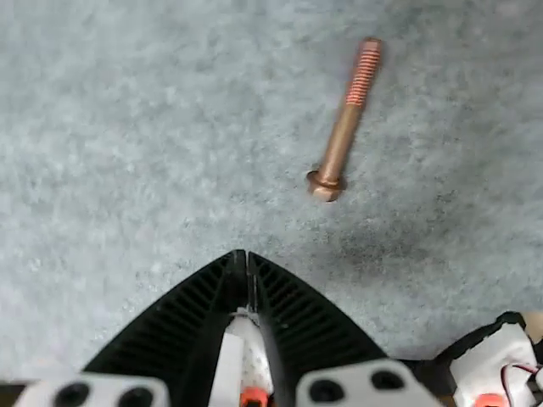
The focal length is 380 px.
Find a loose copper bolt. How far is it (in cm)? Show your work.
Position in the image: (344, 123)
Endpoints: (320, 198), (369, 38)
Size in the image = sqrt((369 - 320)^2 + (198 - 38)^2) = 167 px
True size ≈ 7.5 cm
Distance from the camera = focal length * true size / size in the image = 380 * 7.5 / 167 = 17.1 cm
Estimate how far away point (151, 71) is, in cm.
17.2
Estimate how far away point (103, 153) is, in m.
0.194
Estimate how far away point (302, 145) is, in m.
0.189
